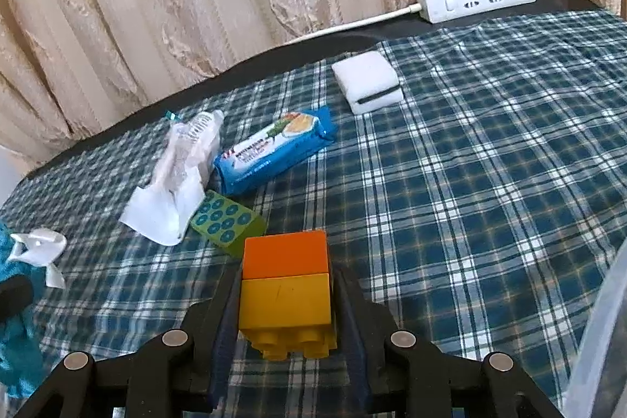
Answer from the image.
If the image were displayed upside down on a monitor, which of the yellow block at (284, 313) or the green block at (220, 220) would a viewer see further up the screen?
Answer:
The yellow block.
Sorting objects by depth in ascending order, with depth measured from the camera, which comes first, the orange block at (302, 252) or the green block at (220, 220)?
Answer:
The orange block.
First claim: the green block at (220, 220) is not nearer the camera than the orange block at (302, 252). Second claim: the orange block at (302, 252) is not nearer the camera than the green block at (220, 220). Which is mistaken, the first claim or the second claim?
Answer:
The second claim.
